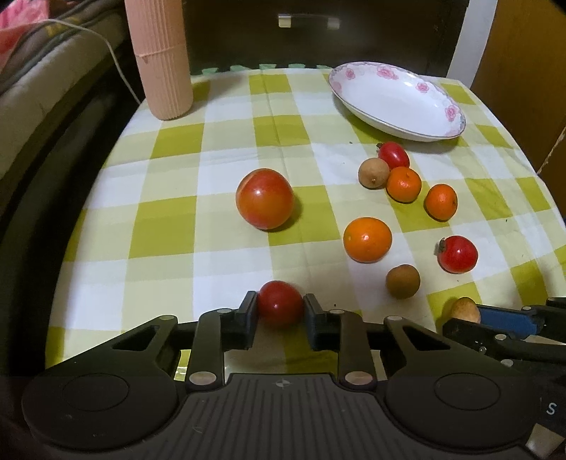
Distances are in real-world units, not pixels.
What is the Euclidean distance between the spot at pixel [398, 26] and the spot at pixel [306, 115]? 10.0 inches.
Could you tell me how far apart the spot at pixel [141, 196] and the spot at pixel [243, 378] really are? 8.1 inches.
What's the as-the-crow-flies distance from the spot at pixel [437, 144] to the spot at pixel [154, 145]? 13.1 inches.
